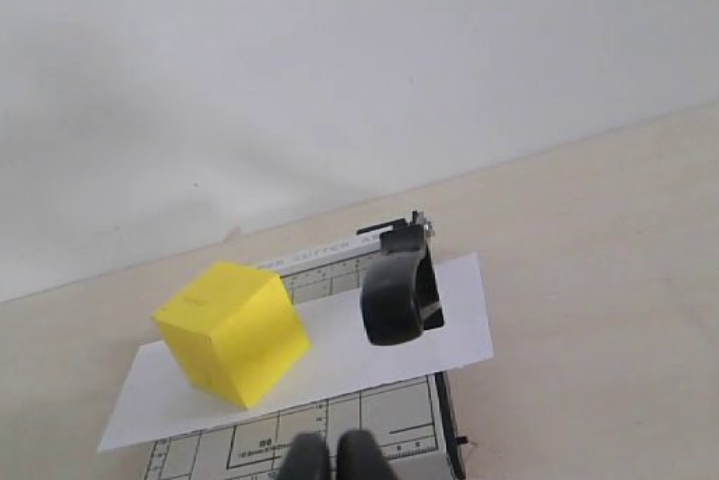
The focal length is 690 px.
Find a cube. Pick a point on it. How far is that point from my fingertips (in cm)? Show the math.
Where the fingertips would meet: at (332, 479), depth ≈ 12.0 cm
Cube: at (232, 332), depth ≈ 39.4 cm
Forward = object depth - fingertip depth = 39.4 - 12.0 = 27.4 cm
Right of the fingertips ≈ -5.8 cm
Down from the fingertips ≈ -1.1 cm
Straight-line distance = √(forward² + right² + down²) = √(27.4² + (-5.8)² + (-1.1)²) = 28.0 cm
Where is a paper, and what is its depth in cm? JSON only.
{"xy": [158, 406], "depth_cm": 44.6}
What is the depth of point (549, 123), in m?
0.610
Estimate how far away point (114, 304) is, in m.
0.667
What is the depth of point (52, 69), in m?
0.597
